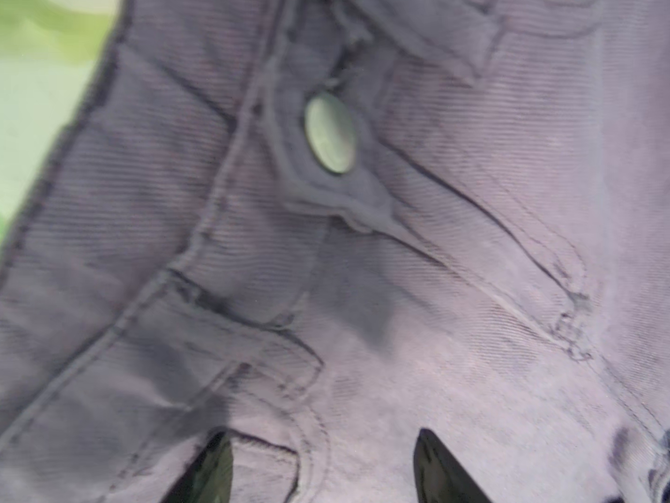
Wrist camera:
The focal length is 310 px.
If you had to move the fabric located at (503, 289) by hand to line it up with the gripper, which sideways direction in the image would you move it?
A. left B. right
A
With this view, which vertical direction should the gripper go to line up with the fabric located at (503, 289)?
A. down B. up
B
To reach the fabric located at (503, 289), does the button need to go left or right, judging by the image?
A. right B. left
A
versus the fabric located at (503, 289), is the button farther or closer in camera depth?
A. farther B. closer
B
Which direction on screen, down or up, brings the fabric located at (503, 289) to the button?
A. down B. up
B
